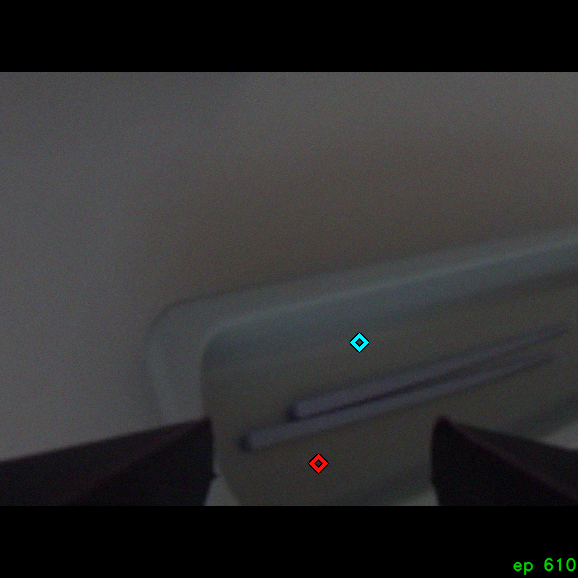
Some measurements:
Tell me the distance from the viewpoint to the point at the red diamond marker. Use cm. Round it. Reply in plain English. Close to 23 centimetres.
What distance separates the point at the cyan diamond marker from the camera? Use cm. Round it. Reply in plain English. Approximately 26 centimetres.
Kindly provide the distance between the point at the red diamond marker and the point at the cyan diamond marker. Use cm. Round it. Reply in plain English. The distance is about 6 centimetres.
